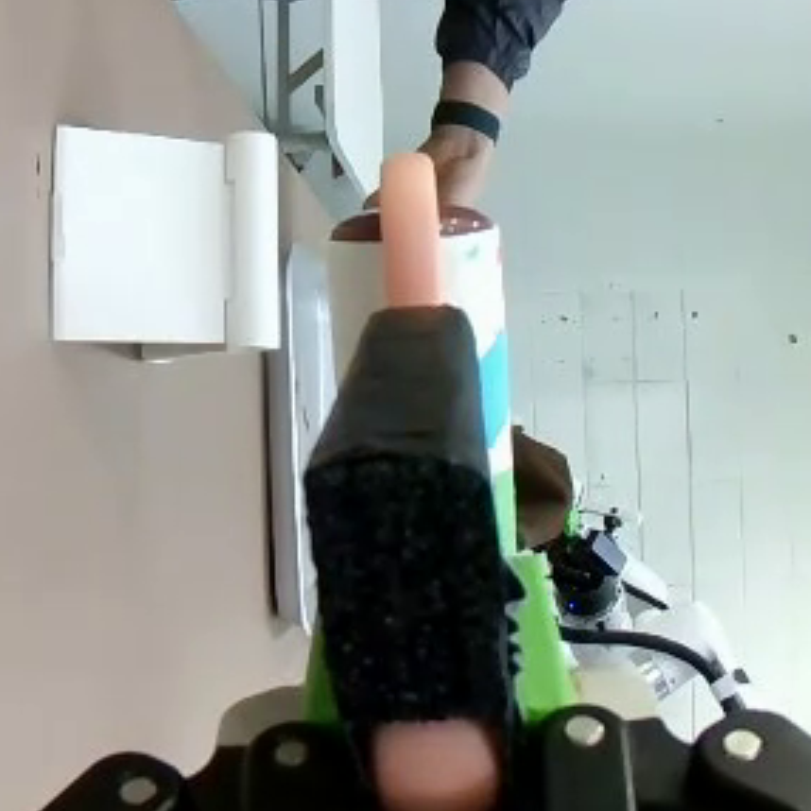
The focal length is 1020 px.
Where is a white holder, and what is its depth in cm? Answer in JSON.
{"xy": [163, 219], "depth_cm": 48.5}
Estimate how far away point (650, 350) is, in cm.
408.9
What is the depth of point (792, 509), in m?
3.882
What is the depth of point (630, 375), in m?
4.099
